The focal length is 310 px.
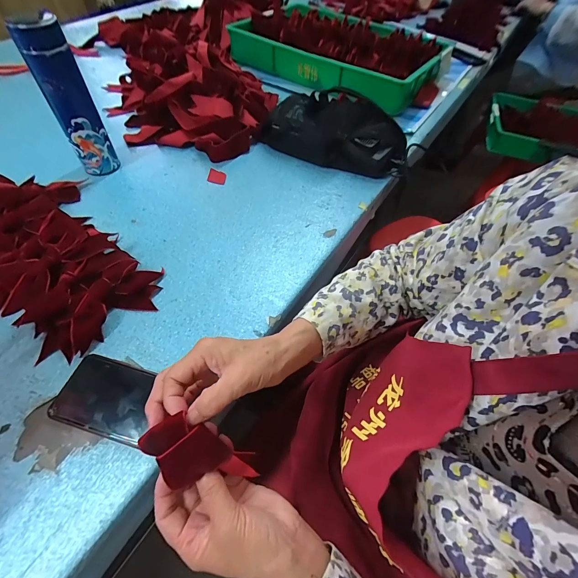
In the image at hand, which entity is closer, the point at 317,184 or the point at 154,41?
the point at 317,184

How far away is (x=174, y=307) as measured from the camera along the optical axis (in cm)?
42.3

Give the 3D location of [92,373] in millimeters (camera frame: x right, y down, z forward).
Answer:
(-231, 100, 360)

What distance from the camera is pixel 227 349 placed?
272mm

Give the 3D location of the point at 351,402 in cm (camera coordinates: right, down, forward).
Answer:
(8.1, 14.8, 39.5)

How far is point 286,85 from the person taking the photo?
2.748 ft

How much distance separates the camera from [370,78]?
728 mm

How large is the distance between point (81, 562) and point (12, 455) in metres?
0.129

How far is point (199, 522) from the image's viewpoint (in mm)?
254

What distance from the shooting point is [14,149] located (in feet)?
2.049

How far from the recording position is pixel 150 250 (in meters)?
0.479

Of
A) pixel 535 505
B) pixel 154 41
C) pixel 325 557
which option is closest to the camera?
pixel 535 505

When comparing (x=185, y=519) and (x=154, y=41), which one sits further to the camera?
(x=154, y=41)

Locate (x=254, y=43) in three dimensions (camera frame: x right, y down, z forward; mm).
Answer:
(-94, -664, 824)

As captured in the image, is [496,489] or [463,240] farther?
[463,240]

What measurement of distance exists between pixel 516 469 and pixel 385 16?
159.3 centimetres

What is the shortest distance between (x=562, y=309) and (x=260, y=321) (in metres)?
0.312

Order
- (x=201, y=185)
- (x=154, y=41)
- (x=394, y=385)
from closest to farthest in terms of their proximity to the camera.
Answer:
(x=394, y=385)
(x=201, y=185)
(x=154, y=41)

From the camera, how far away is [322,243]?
505 millimetres

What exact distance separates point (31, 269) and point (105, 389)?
200 mm

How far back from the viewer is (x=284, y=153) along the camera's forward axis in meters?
0.655

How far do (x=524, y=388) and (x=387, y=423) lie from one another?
13.2 centimetres

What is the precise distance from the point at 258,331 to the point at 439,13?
131.7 cm
